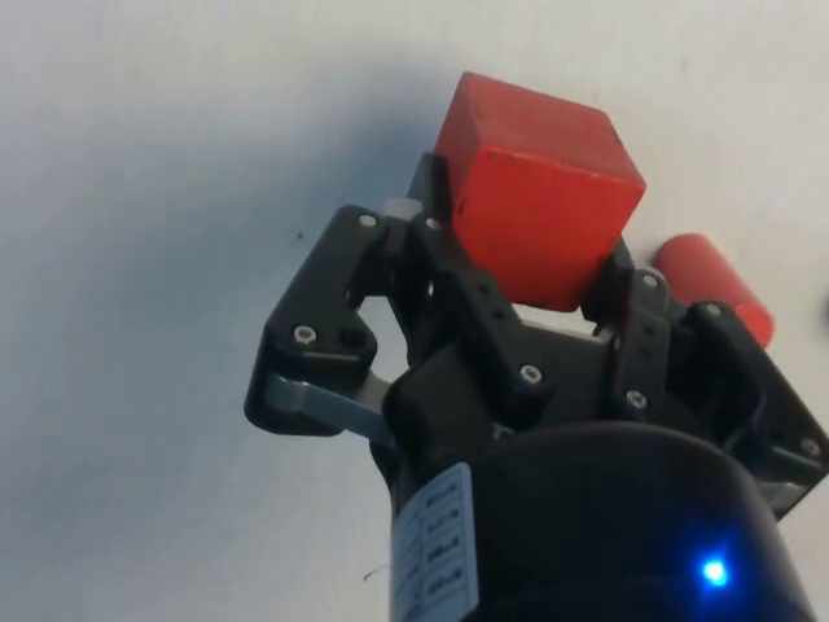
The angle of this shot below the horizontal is 57 deg.
